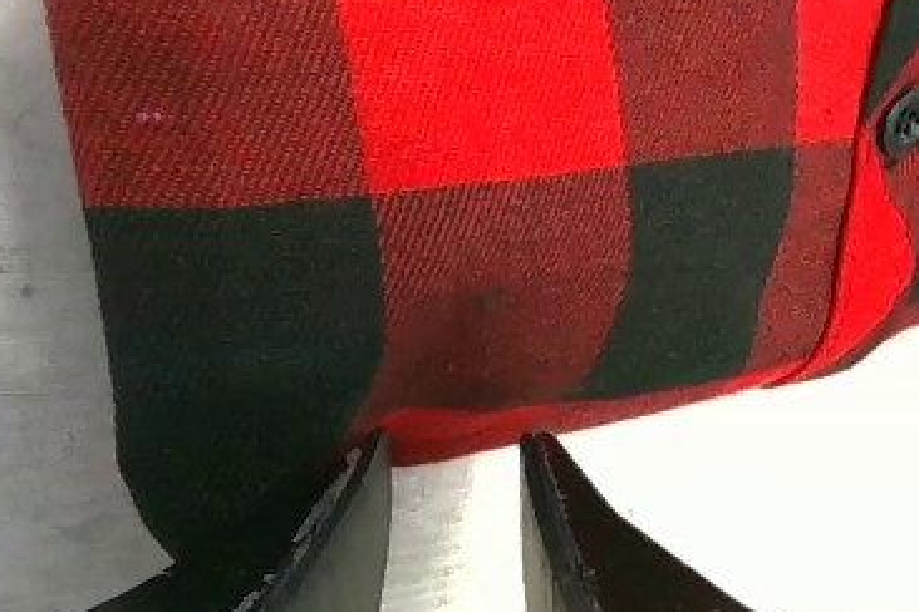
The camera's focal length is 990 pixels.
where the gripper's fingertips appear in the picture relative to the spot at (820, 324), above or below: below
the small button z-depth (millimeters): 176
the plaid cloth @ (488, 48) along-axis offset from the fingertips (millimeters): 25
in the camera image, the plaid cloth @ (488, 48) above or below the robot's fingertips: above
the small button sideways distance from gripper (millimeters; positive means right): +80
